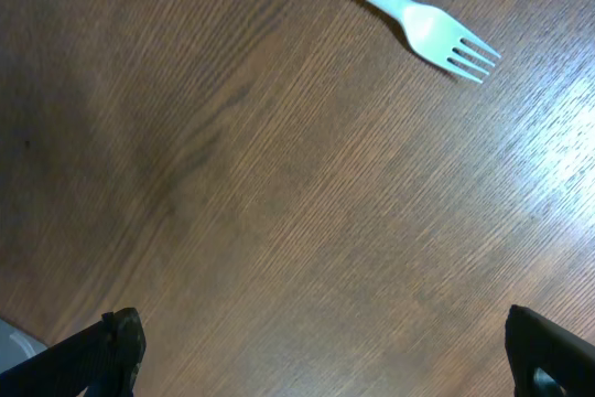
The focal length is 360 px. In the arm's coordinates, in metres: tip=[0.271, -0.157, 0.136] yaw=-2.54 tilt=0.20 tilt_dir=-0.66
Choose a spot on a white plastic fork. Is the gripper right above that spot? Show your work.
White plastic fork: at (436, 34)
Going straight down, the gripper lands at: (330, 197)
Offset right in the image ≈ 0.060 m
Offset up in the image ≈ 0.098 m
Image right, in the arm's axes = (cos(yaw), sin(yaw)) = (cos(-2.54), sin(-2.54)) = (-0.824, -0.566)
Image up, in the arm's axes = (-sin(yaw), cos(yaw)) = (0.566, -0.824)
Move = offset right * image right + offset up * image up = 0.060 * (-0.824, -0.566) + 0.098 * (0.566, -0.824) = (0.006, -0.115) m
Goal = tip + move = (0.271, -0.157) + (0.006, -0.115) = (0.277, -0.272) m
Distance to move = sqrt(0.006^2 + (-0.115)^2) = 0.115 m
Lined up (within 0.02 m)? 0.115 >= 0.02, so no
